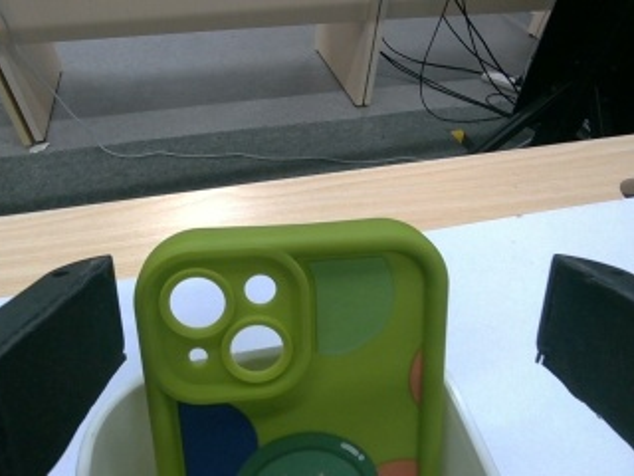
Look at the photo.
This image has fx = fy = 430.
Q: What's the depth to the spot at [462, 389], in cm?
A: about 22.3 centimetres
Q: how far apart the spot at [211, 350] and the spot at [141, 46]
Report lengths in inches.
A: about 89.2 inches
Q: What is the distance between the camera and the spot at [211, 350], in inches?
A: about 4.1 inches
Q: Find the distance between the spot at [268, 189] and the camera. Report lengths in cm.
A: about 35.8 centimetres
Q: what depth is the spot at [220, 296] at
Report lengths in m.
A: about 0.249 metres
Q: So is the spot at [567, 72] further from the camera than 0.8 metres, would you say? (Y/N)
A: Y
